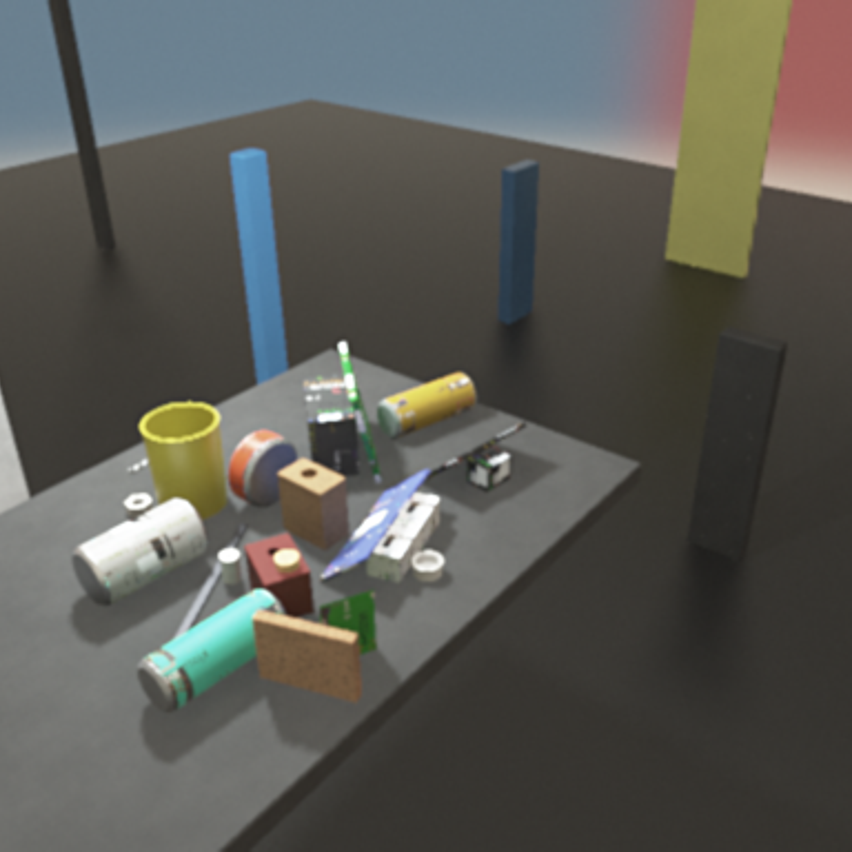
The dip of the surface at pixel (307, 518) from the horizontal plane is 90°.
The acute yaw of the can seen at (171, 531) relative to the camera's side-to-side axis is 47°.
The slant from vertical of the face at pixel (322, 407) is 90°.
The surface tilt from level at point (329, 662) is 90°.
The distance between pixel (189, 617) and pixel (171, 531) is 0.095 m.
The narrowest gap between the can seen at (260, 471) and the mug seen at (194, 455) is 0.010 m.
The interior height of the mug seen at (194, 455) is 0.108 m.
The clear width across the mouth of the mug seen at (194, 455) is 0.079 m.
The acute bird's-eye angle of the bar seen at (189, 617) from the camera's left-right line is 80°.
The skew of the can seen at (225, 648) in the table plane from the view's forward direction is 44°.
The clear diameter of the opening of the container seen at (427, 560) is 0.027 m.
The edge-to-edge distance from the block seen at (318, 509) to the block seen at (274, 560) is 0.049 m.
